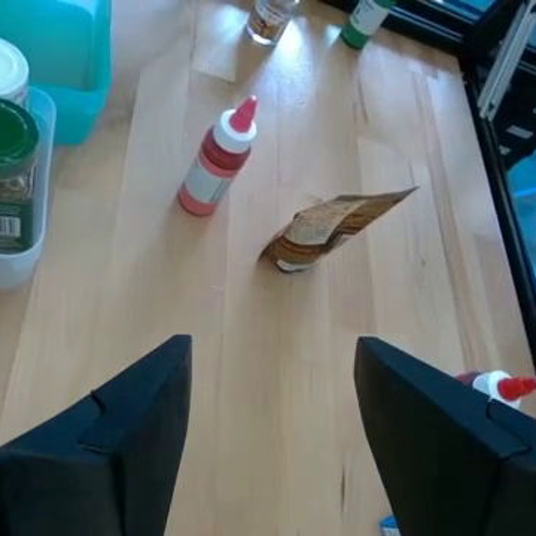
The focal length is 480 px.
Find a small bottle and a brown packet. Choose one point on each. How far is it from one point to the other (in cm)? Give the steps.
Small bottle: at (228, 140), depth ≈ 32.7 cm
Brown packet: at (331, 222), depth ≈ 35.0 cm
Offset in the image plane ≈ 9.2 cm
Depth offset = 35.0 - 32.7 = 2.3 cm
Distance = sqrt(offset in the image plane^2 + depth offset^2) = sqrt(9.2^2 + 2.3^2) = 9.5 cm
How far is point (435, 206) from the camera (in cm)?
51.9
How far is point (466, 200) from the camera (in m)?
0.544
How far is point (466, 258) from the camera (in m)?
0.503
